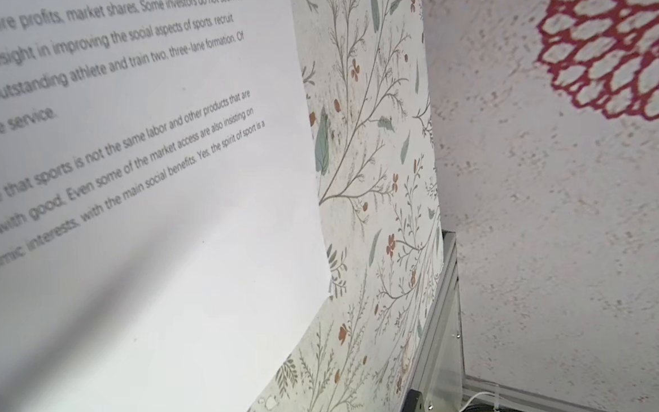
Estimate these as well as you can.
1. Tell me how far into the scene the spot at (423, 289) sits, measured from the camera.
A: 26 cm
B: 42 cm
B
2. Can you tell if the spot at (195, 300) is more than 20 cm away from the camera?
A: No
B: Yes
A
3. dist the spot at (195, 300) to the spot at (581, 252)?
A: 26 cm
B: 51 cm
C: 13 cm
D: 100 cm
B
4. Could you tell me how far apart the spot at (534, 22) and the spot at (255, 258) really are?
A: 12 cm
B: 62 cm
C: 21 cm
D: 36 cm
D
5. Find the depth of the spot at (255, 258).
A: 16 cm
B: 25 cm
A
